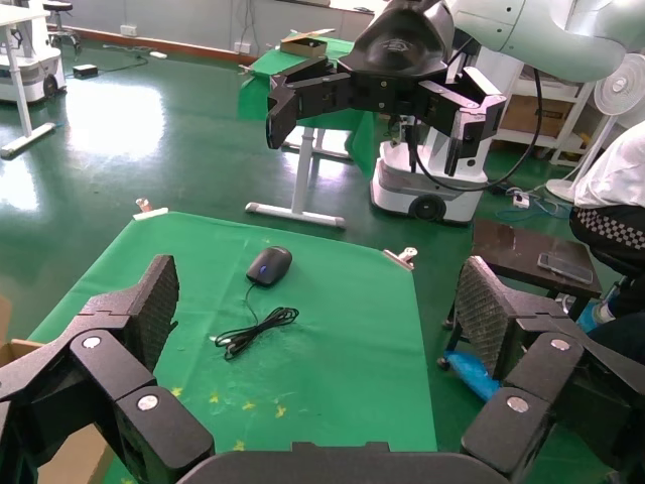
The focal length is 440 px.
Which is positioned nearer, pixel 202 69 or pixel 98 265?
pixel 98 265

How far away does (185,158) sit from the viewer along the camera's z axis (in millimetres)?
2701

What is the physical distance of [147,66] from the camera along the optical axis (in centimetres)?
436.3

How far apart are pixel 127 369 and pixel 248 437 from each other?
503 millimetres

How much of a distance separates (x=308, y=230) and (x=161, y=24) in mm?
3467

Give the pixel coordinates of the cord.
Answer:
[255, 331]

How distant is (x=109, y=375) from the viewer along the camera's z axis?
90mm

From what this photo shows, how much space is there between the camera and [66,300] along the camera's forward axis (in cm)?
67.2

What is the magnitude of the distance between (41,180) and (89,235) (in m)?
0.64

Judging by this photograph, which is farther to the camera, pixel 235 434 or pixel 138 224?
pixel 138 224

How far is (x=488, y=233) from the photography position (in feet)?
5.12

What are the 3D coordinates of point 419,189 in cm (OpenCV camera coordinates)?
(53.7, -29.5, 249.8)

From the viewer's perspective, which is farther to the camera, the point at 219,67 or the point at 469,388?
the point at 219,67

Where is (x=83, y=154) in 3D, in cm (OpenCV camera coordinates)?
(-146.3, -53.3, 257.4)

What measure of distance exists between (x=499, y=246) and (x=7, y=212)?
215.9 cm

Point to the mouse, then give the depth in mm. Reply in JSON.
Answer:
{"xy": [270, 266], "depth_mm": 804}

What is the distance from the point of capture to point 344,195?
8.892 ft

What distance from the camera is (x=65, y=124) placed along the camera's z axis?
2918 millimetres

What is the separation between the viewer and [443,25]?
1.094 feet
